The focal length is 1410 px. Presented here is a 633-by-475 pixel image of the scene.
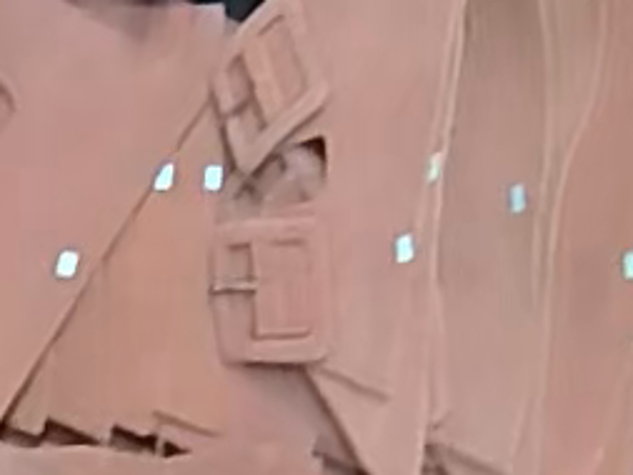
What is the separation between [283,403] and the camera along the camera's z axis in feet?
1.538

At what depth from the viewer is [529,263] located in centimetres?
40.0

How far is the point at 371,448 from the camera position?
43.3 cm

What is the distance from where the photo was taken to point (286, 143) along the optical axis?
0.463m

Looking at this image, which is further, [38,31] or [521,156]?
[38,31]

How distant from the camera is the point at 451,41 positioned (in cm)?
41.1

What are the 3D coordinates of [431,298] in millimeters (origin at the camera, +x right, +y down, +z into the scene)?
(34, 18, 421)

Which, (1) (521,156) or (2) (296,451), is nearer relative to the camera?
(1) (521,156)

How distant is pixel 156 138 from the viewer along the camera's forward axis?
49.0 cm

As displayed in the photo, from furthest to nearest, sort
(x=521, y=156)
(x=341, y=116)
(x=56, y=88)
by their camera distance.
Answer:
(x=56, y=88)
(x=341, y=116)
(x=521, y=156)

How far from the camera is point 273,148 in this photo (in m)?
0.466

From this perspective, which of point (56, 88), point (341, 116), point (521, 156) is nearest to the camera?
point (521, 156)

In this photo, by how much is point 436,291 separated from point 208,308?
0.304 feet

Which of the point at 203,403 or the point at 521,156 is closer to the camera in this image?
the point at 521,156

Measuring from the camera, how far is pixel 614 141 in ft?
1.245

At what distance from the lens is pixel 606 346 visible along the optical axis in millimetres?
397

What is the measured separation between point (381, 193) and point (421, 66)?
0.041 m

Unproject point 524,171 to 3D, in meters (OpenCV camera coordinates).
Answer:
(0.058, -0.019, 0.395)

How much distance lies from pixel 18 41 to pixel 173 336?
0.380 feet

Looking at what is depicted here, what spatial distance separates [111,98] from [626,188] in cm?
19.5

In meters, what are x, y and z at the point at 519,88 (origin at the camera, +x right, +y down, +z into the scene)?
(0.057, -0.042, 0.391)

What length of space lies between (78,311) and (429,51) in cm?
14.7

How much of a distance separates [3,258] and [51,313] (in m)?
0.023
